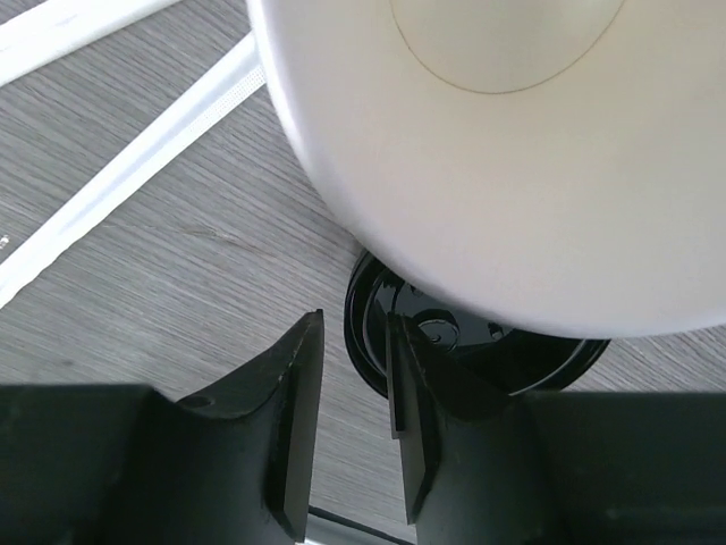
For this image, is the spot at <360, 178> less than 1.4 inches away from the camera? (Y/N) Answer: N
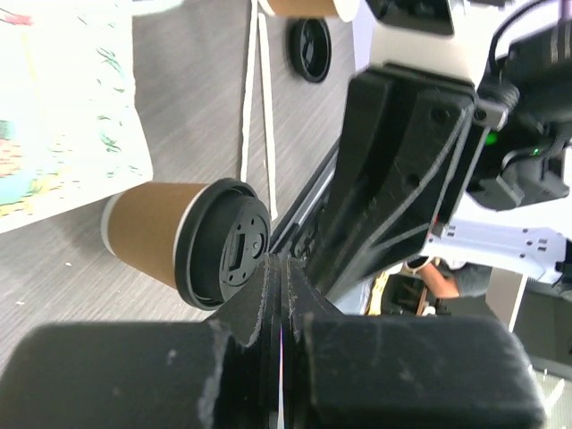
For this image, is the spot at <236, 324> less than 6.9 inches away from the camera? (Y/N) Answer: Y
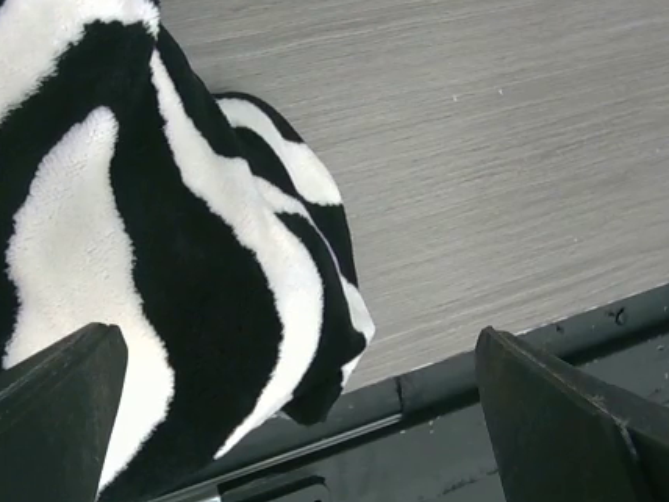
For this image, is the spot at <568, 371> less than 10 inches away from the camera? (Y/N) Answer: Y
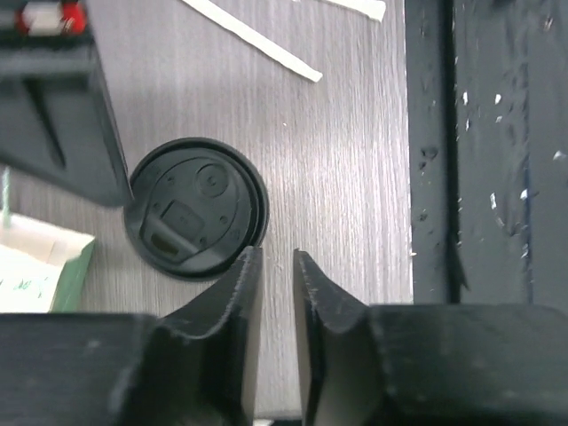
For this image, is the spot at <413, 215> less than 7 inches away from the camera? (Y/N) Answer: N
